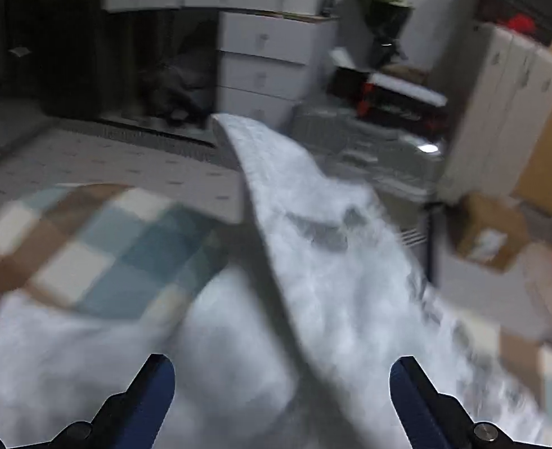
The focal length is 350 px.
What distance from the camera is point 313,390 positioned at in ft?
0.593

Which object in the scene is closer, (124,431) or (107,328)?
(124,431)

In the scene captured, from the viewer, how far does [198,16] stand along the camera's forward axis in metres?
1.371

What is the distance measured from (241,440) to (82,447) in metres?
0.126

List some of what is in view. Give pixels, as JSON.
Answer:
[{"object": "hood", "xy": [330, 270]}]

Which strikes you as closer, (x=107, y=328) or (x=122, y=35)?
(x=107, y=328)

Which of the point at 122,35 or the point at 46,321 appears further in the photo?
the point at 122,35

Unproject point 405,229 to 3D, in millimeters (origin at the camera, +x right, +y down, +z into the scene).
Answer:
(395, 8, 1005)

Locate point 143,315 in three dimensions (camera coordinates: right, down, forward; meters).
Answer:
(-0.100, 0.066, 0.241)

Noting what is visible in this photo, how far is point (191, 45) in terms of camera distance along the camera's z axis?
52.58 inches

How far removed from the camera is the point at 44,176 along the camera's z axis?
1.041 m

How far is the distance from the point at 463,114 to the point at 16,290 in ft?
3.576

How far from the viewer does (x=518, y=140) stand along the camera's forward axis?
855 millimetres

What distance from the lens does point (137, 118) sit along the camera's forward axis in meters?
1.389

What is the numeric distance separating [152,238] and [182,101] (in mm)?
1182

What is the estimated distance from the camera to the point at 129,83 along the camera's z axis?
1416 millimetres

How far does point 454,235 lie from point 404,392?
41.62 inches

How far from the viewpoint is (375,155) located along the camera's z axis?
905 mm
